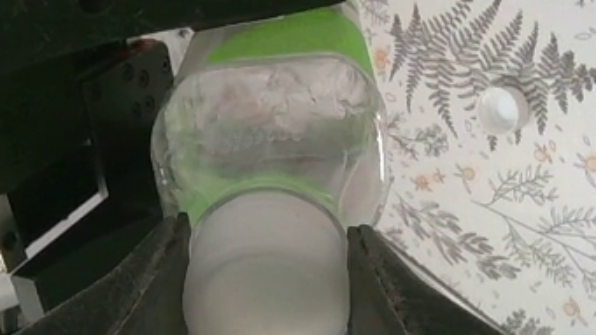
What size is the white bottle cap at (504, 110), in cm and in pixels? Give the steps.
Real size ≈ 3.1 cm
Endpoints: (477, 110), (528, 110)
Apparent size = 528 − 477 = 51 px
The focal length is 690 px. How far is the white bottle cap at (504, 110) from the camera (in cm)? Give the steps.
Depth = focal length × real size ÷ apparent size = 690 × 3.1 ÷ 51 = 41.9 cm
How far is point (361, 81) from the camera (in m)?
0.170
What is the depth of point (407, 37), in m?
0.491
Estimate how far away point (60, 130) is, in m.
0.218
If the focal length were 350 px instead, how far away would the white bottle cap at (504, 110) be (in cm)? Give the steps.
Depth = focal length × real size ÷ apparent size = 350 × 3.1 ÷ 51 = 21.3 cm
